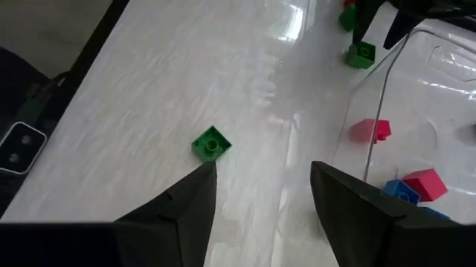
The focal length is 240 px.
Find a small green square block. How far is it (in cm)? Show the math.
Pixel: (210, 145)
Edges: (198, 156), (222, 135)
Size in pixels = sqrt((222 - 198)^2 + (156 - 135)^2) = 32 px
Real size ≈ 3.6 cm
Depth = focal length * real size / size in pixels = 240 * 3.6 / 32 = 27.0 cm
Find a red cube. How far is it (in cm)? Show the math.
Pixel: (424, 181)
Edges: (416, 191), (438, 175)
Size in pixels = sqrt((438 - 416)^2 + (191 - 175)^2) = 27 px
Real size ≈ 3.3 cm
Depth = focal length * real size / size in pixels = 240 * 3.3 / 27 = 29.3 cm
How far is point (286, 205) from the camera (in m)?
0.28
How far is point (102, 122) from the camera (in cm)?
26.7
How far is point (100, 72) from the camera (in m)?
0.28
